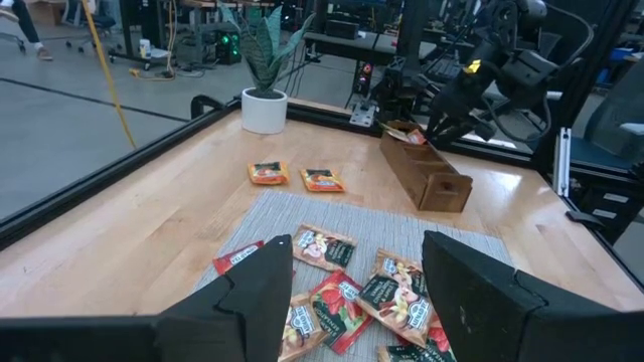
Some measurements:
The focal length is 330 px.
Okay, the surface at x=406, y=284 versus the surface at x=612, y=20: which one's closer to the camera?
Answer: The surface at x=406, y=284
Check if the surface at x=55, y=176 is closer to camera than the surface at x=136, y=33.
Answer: Yep
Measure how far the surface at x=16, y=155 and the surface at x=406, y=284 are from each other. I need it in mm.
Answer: 2610mm
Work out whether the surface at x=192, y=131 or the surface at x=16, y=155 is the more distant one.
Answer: The surface at x=16, y=155
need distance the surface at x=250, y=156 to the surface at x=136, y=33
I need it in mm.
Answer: 4062mm
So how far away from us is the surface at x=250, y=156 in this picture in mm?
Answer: 581mm
